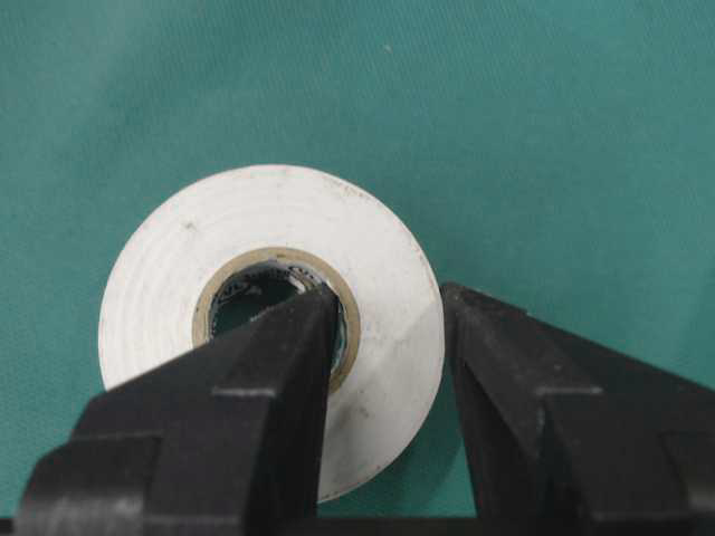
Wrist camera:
**Question:** how far away is the white tape roll at <269, 251> from the camera in this shot
No need to be exact.
**Answer:** 15cm

**Question:** Could you estimate how far the spot at pixel <621, 430> is from the camera? No need to be exact.
**Answer:** 8cm

**Question:** Tell me how far into the scene the spot at pixel <435, 501> sits, measured from the camera. No need to be exact.
**Answer:** 17cm

**Question:** Say how far the white tape roll at <269, 251> is from the spot at pixel <621, 430>. No need to be exact.
**Answer:** 8cm

**Question:** Would you say the spot at pixel <102, 114> lies more than 9cm from where the camera is? Yes or no?
**Answer:** Yes

**Question:** Could you estimate how far the spot at pixel <164, 192> is from the camera? No need to be exact.
**Answer:** 18cm

**Question:** From where this photo was taken, how far away is the spot at pixel <342, 453>? No need to be exact.
**Answer:** 14cm

**Question:** Camera-to-spot at pixel <178, 340> range? No need to be exact.
**Answer:** 14cm

